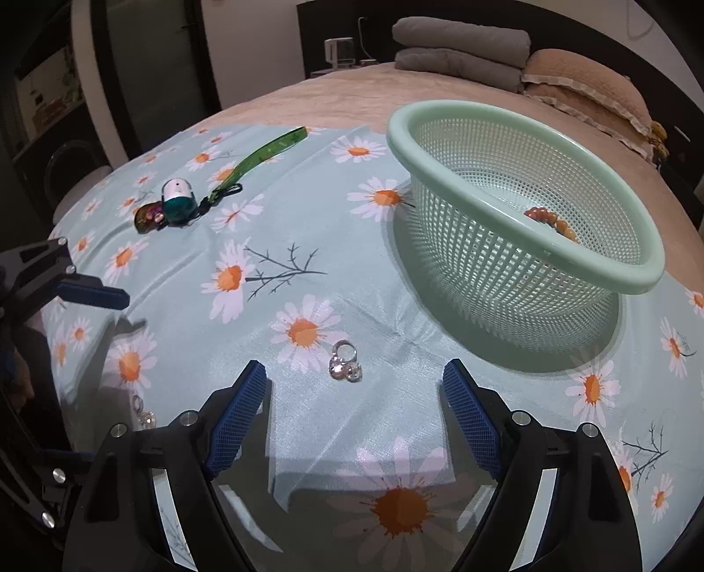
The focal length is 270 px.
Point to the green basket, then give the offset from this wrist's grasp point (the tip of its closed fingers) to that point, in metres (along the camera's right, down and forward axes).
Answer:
(528, 282), offset (0.082, -0.041, -0.022)

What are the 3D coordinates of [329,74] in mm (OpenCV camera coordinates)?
(-83, -876, 823)

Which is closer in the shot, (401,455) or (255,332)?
(401,455)

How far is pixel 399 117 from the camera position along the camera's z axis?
0.470ft

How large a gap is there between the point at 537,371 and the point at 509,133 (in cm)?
21.1

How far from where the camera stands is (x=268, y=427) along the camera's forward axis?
115 mm

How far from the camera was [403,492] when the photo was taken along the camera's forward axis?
95 millimetres

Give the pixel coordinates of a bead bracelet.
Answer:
(552, 221)

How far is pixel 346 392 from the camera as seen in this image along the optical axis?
0.126 meters

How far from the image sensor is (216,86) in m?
1.210

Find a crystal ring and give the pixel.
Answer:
(345,362)

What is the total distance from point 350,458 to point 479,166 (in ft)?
0.849

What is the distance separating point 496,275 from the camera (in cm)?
12.0

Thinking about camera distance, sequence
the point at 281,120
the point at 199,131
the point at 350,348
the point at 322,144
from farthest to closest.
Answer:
1. the point at 199,131
2. the point at 281,120
3. the point at 322,144
4. the point at 350,348

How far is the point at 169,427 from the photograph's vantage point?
0.209 feet

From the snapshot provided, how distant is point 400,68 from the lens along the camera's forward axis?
3.067 ft

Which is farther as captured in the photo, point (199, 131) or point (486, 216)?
point (199, 131)

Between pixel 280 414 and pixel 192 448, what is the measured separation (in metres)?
0.065

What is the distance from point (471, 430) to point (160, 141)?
185.3cm

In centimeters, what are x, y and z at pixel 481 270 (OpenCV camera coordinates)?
(6.7, -1.2, 12.7)
